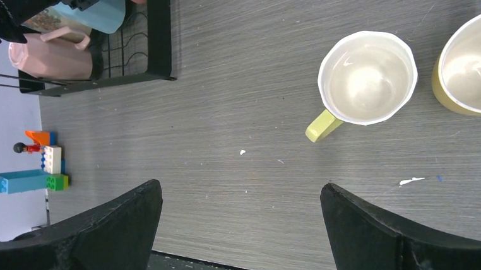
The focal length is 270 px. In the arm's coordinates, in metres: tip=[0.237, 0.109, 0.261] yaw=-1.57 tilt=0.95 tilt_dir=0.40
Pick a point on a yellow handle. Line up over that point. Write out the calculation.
Yellow handle: pixel (324, 124)
Going straight down, the gripper lands at: (330, 163)
Error right in the picture ≈ 0.013 m (measured parallel to the ground, though from here the point appears left of the landing spot)
Error up in the picture ≈ 0.045 m
Picture right, in the arm's axes = (cos(yaw), sin(yaw)) = (cos(-1.57), sin(-1.57)) = (0.001, -1.000)
Picture up, in the arm's axes = (-sin(yaw), cos(yaw)) = (1.000, 0.001)
Move = error right · picture right + error up · picture up = 0.013 · (0.001, -1.000) + 0.045 · (1.000, 0.001) = (0.045, -0.013) m
Goal = tip + move = (0.237, 0.109) + (0.045, -0.013) = (0.282, 0.096) m
Distance to move = √(0.045² + (-0.013)²) = 0.047 m
Lined up before the move (within 0.02 m)? 0.047 ≥ 0.02, so no
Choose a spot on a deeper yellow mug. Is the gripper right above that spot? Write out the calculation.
Deeper yellow mug: pixel (475, 69)
Going straight down, the gripper lands at: (330, 163)
Error right in the picture ≈ 0.152 m
Error up in the picture ≈ 0.106 m
Picture right, in the arm's axes = (cos(yaw), sin(yaw)) = (cos(-1.57), sin(-1.57)) = (0.001, -1.000)
Picture up, in the arm's axes = (-sin(yaw), cos(yaw)) = (1.000, 0.001)
Move = error right · picture right + error up · picture up = 0.152 · (0.001, -1.000) + 0.106 · (1.000, 0.001) = (0.106, -0.152) m
Goal = tip + move = (0.237, 0.109) + (0.106, -0.152) = (0.343, -0.043) m
Distance to move = √(0.106² + (-0.152)²) = 0.185 m
Lined up (within 0.02 m)? 0.185 ≥ 0.02, so no
